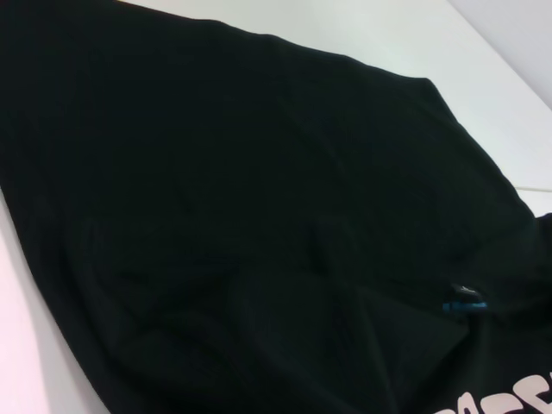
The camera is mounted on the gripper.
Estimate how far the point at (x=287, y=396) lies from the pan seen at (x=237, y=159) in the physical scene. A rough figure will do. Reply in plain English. This photo doesn't show any pan.
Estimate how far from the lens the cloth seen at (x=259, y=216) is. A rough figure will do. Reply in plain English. The camera is 35 centimetres from the cloth seen at (x=259, y=216).
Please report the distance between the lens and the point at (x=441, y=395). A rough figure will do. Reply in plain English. About 32 centimetres.
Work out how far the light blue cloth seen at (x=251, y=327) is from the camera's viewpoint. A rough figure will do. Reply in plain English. I can't spot any light blue cloth.
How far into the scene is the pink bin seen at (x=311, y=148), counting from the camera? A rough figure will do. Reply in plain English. I don't see a pink bin.
